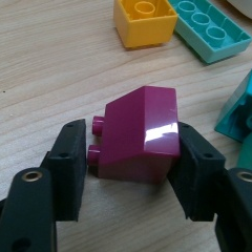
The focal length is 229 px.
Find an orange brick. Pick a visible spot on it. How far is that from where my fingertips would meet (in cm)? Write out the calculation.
Where the fingertips would meet: at (122, 141), depth ~ 11.4 cm
Orange brick: at (143, 19), depth ~ 13.3 cm
Ahead = object depth - fingertip depth = 13.3 - 11.4 = 1.9 cm
Right of the fingertips ~ 1.4 cm
Down from the fingertips ~ -7.0 cm
Distance = sqrt(ahead**2 + right**2 + down**2) = sqrt(1.9**2 + 1.4**2 + (-7.0)**2) = 7.4 cm
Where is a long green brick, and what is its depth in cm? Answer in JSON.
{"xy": [208, 27], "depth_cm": 14.9}
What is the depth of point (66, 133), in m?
0.085
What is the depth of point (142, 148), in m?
0.074
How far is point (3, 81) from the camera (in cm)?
13.6
